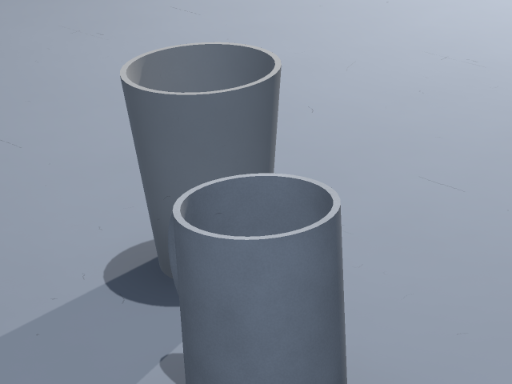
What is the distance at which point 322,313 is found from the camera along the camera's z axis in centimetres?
71.2

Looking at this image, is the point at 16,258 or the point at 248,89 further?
the point at 16,258

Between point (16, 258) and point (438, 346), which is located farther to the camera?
point (16, 258)

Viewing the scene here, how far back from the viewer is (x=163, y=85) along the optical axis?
2.909 feet

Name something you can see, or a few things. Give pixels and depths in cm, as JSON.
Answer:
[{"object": "cup", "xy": [199, 122], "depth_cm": 82.6}]

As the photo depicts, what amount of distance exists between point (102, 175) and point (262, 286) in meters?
0.328

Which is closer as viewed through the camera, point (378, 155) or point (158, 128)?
point (158, 128)

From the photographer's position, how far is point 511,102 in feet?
3.553

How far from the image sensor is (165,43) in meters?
1.227

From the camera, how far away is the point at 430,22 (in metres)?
1.241

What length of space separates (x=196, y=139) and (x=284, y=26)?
43.1 centimetres

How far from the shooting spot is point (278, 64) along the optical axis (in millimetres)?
853

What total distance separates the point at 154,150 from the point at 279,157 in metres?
0.188

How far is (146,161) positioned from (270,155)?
60 mm

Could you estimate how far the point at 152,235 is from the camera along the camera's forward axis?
3.042 ft

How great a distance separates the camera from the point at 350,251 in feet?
2.939

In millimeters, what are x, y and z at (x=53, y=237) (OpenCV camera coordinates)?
(-106, 24, 932)

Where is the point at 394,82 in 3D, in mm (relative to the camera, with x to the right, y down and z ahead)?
(88, -69, 1128)
